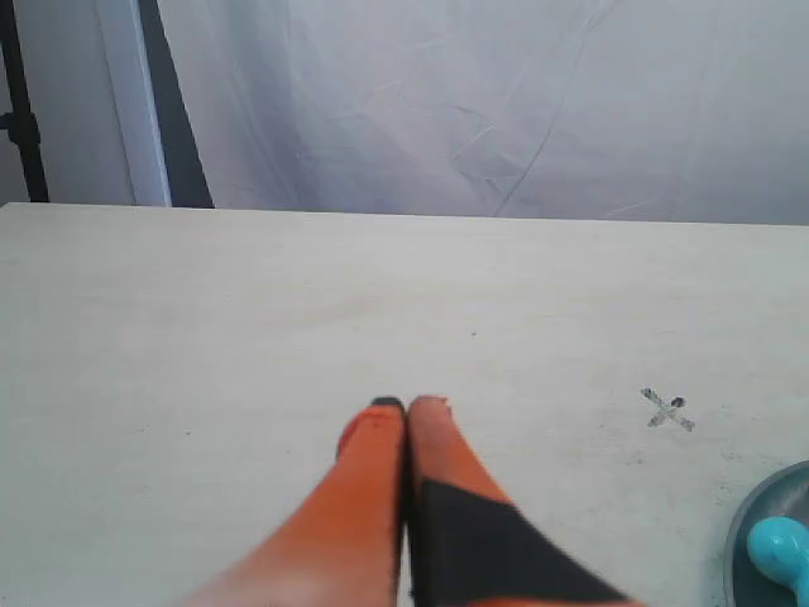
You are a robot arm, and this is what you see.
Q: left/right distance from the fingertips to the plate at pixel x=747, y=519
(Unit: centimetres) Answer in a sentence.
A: Centering the tool tip on the plate at pixel x=747, y=519 calls for a sideways translation of 17.7 centimetres right.
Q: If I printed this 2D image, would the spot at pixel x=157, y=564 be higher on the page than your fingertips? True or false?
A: False.
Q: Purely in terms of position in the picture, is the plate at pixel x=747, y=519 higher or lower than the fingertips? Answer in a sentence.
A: In the picture, the plate at pixel x=747, y=519 appears lower than the fingertips.
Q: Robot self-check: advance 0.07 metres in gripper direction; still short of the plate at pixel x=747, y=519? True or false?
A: true
